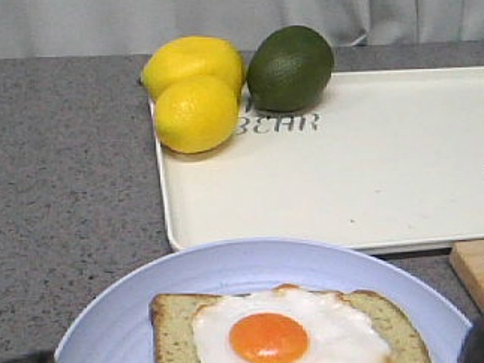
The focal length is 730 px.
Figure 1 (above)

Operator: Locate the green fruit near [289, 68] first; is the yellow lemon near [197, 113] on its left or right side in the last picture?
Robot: left
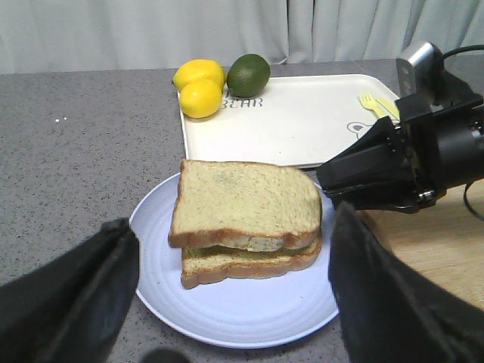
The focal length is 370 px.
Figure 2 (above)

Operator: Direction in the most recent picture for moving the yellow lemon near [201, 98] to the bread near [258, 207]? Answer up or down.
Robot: down
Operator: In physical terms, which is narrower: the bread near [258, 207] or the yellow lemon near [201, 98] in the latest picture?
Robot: the yellow lemon
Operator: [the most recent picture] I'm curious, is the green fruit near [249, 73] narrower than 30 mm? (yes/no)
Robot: no
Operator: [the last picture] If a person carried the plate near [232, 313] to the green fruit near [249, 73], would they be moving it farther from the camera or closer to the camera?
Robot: farther
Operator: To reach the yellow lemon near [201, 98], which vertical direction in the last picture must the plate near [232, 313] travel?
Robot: up
